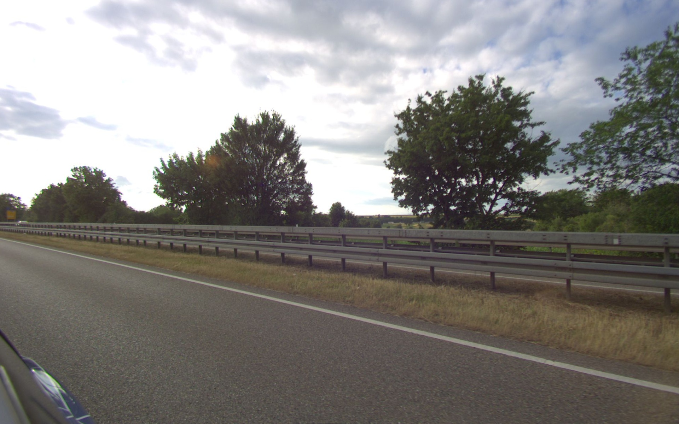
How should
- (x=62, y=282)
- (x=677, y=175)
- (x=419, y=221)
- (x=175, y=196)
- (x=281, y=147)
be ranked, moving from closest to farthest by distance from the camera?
(x=62, y=282) → (x=677, y=175) → (x=419, y=221) → (x=281, y=147) → (x=175, y=196)

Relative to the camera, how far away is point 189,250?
52.9ft

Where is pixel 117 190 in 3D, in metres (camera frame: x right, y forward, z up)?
(-38.31, 62.30, 3.46)

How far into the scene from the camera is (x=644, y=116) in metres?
14.6

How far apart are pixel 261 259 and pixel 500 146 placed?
13822 millimetres

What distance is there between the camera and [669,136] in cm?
1409

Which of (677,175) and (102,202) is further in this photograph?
(102,202)

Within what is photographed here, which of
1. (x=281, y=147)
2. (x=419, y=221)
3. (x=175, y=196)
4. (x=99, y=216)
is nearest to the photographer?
(x=419, y=221)

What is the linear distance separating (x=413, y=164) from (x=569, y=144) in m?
7.95

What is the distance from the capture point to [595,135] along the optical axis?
17.3 m

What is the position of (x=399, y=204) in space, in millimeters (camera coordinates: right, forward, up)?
(4472, 24189, 441)

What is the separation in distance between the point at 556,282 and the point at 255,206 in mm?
27285

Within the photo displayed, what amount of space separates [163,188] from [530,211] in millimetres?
34711

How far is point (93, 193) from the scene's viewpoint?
2350 inches

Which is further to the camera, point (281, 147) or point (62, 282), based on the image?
point (281, 147)

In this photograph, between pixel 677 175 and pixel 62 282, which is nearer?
pixel 62 282

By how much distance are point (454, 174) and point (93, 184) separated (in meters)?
61.5

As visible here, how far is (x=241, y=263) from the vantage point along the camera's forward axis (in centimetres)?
1157

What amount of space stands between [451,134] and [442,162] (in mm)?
1864

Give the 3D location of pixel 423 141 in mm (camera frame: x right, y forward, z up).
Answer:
(5150, 20463, 3901)

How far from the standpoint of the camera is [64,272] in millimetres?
9608

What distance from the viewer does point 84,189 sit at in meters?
61.2

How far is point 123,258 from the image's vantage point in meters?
12.4
